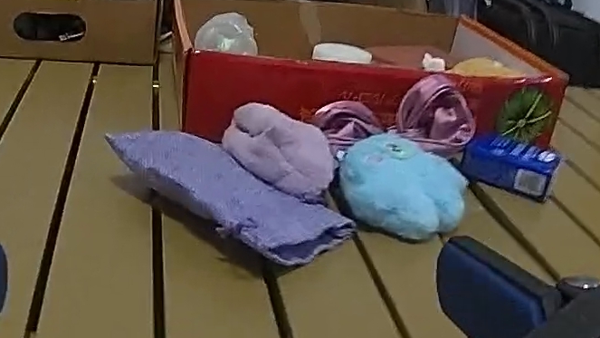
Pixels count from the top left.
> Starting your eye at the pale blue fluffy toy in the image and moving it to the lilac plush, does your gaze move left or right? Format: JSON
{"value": "left"}
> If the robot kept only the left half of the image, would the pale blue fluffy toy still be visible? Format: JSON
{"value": "no"}
